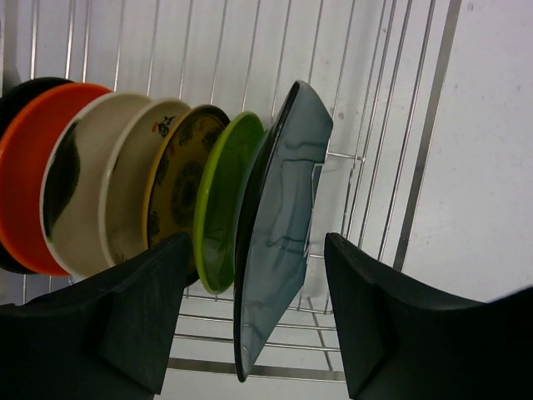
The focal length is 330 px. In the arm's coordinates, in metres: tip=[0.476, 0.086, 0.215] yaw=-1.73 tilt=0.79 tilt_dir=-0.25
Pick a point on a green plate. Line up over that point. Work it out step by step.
Green plate: pixel (221, 208)
Spot straight below the gripper: (254, 234)
Error right in the image ~ -0.019 m
Error up in the image ~ 0.007 m
Image right, in the arm's axes = (cos(yaw), sin(yaw)) = (cos(-1.73), sin(-1.73)) = (-0.159, -0.987)
Image up, in the arm's axes = (-sin(yaw), cos(yaw)) = (0.987, -0.159)
Move = error right * image right + error up * image up = -0.019 * (-0.159, -0.987) + 0.007 * (0.987, -0.159) = (0.010, 0.018) m
New position = tip + move = (0.476, 0.086) + (0.010, 0.018) = (0.486, 0.104) m
Distance to move = sqrt(0.010**2 + 0.018**2) = 0.021 m
Lined up before the move (within 0.02 m)? 0.021 >= 0.02, so no
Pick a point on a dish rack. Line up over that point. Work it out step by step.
Dish rack: pixel (420, 167)
Spot straight below the gripper: (254, 234)
Error right in the image ~ 0.192 m
Error up in the image ~ 0.037 m
Image right, in the arm's axes = (cos(yaw), sin(yaw)) = (cos(-1.73), sin(-1.73)) = (-0.159, -0.987)
Image up, in the arm's axes = (-sin(yaw), cos(yaw)) = (0.987, -0.159)
Move = error right * image right + error up * image up = 0.192 * (-0.159, -0.987) + 0.037 * (0.987, -0.159) = (0.006, -0.195) m
New position = tip + move = (0.476, 0.086) + (0.006, -0.195) = (0.482, -0.109) m
Distance to move = sqrt(0.006**2 + (-0.195)**2) = 0.195 m
Lined up before the move (within 0.02 m)? 0.195 >= 0.02, so no
